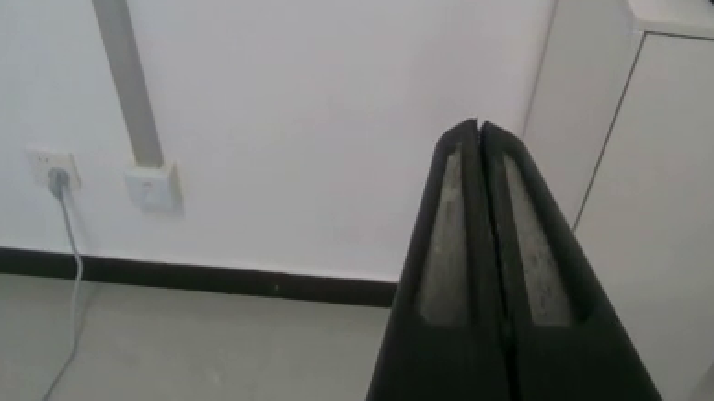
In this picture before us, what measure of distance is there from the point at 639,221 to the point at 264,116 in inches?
13.51

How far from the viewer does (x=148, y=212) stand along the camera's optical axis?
659mm

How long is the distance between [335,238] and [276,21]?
252mm

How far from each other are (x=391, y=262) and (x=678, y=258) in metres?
0.345

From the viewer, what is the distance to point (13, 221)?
694 mm

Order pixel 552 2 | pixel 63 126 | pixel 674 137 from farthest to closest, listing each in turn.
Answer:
pixel 63 126
pixel 552 2
pixel 674 137

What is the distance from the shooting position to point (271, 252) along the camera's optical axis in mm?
684

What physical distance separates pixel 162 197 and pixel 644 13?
0.489 meters

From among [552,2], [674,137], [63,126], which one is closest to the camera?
[674,137]

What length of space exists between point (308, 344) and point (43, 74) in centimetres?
37.6

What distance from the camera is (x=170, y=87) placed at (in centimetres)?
55.2

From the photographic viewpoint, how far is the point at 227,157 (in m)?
0.599

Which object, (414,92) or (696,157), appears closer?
(696,157)

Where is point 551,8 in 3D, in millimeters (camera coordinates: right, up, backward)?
(156, 155, -459)

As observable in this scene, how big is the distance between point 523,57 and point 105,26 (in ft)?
1.126

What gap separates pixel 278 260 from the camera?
2.268ft

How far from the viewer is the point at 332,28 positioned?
1.623 feet

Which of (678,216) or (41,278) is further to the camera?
(41,278)

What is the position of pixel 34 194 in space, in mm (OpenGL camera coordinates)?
(-330, 8, -660)

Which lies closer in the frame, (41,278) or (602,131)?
(602,131)

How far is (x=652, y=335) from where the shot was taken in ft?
1.459

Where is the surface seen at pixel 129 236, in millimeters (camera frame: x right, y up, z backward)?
(-243, -38, -687)

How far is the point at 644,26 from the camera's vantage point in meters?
0.273
